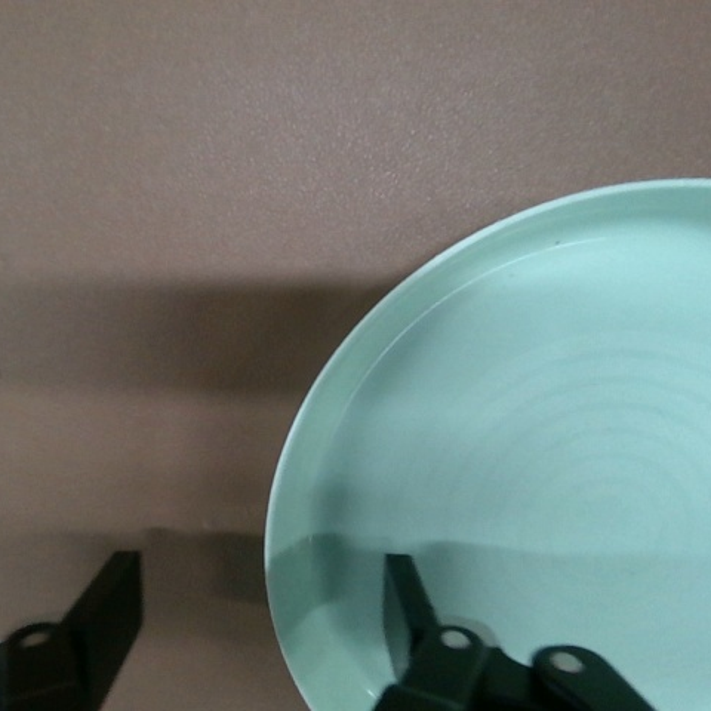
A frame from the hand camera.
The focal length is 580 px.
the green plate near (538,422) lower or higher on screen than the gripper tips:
higher
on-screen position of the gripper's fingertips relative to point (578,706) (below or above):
above
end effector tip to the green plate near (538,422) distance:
8.8 centimeters
